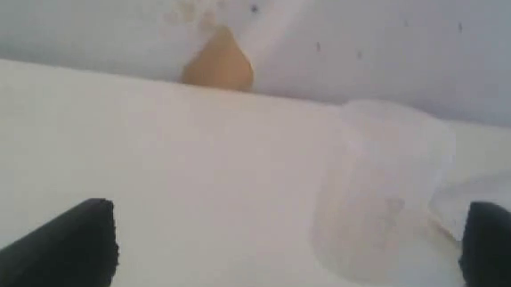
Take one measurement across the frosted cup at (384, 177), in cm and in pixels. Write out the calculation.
Actual size: about 15.9 cm
Edges: (360, 280), (402, 106)
Size in the image = sqrt((402 - 360)^2 + (280 - 106)^2) = 179 px
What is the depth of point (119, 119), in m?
0.553
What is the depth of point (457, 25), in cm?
69.3
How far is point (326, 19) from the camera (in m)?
0.674
